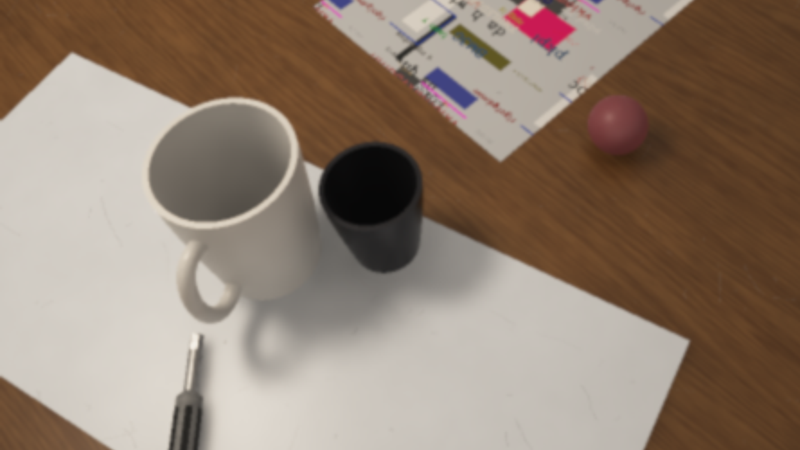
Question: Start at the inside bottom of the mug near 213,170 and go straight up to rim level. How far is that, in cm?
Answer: 10.2

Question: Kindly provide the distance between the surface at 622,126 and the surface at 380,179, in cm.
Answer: 15.8

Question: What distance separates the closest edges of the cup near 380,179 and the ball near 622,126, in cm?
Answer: 12.5

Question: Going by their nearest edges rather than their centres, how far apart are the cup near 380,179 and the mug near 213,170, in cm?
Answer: 0.5

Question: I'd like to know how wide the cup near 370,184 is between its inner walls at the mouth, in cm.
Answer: 5.4

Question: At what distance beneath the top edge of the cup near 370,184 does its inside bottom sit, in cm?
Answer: 6.7

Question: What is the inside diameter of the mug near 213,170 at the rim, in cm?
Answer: 7.7

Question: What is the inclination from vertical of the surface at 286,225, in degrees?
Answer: 3

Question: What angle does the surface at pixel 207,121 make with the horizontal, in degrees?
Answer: 88

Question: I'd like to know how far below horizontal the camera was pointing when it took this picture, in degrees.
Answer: 60

